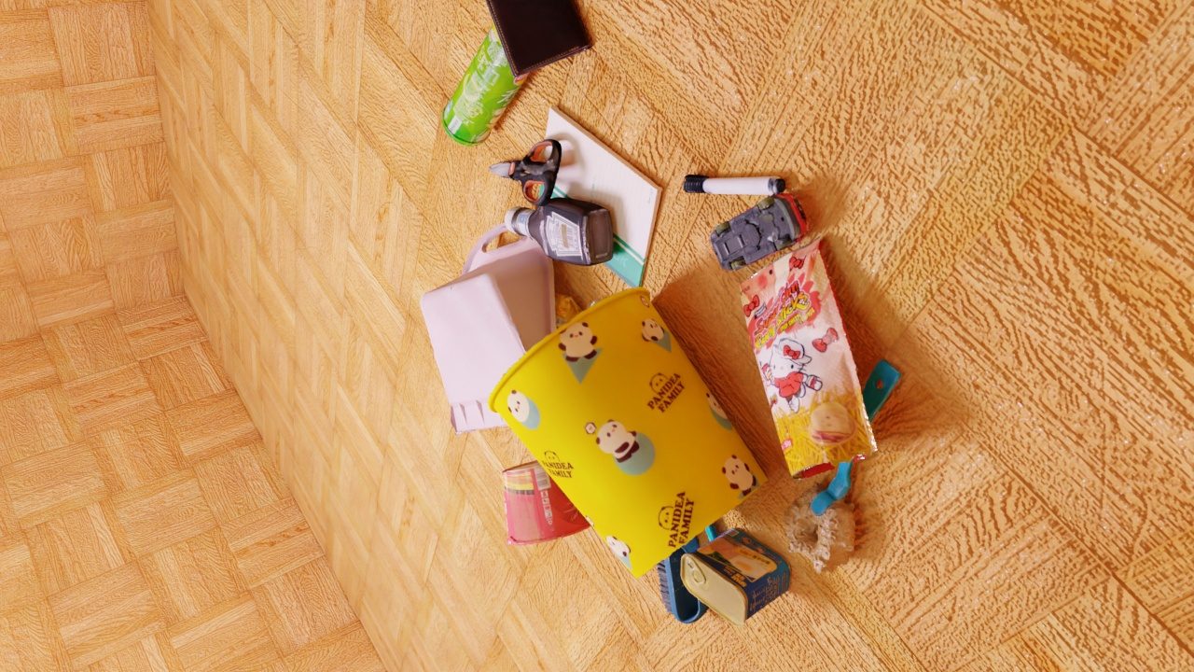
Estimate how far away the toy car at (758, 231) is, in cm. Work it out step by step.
Edges: (714, 251), (803, 212)
Actual span across the view ≈ 9.5 cm
Apparent span = √((803 - 714)² + (251 - 212)²) = 97 px
Focal length ≈ 860 px
Depth = focal length · actual span / apparent span = 860 · 9.5 / 97 = 84.2 cm
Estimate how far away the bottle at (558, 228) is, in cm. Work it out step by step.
Edges: (505, 220), (613, 238)
Actual span across the view ≈ 14.0 cm
Apparent span = √((613 - 505)² + (238 - 220)²) = 109 px
Depth = focal length · actual span / apparent span = 860 · 14.0 / 109 = 110.5 cm
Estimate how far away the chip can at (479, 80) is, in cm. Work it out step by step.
Edges: (501, 43), (448, 135)
Actual span across the view ≈ 13.6 cm
Apparent span = √((501 - 448)² + (135 - 43)²) = 106 px
Depth = focal length · actual span / apparent span = 860 · 13.6 / 106 = 110.3 cm
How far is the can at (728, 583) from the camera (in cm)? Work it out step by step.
Edges: (701, 602), (772, 549)
Actual span across the view ≈ 10.3 cm
Apparent span = √((772 - 701)² + (602 - 549)²) = 89 px
Depth = focal length · actual span / apparent span = 860 · 10.3 / 89 = 99.5 cm
